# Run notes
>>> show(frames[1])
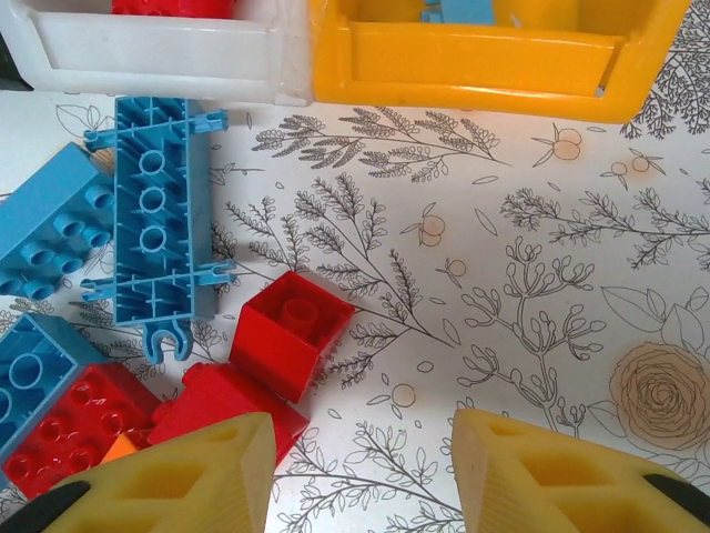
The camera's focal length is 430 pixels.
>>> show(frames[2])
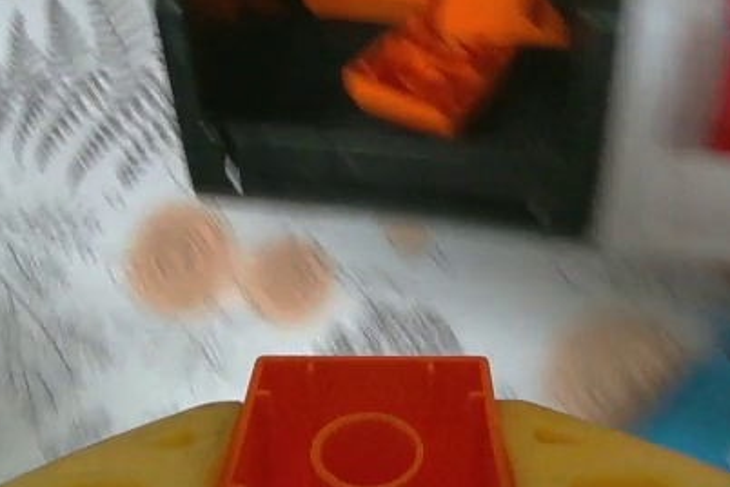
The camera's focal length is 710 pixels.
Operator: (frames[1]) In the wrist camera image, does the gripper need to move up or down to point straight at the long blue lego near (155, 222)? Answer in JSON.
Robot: {"estimate": "up"}
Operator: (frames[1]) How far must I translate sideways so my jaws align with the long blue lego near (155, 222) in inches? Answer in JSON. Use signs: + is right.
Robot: {"right_in": -3}
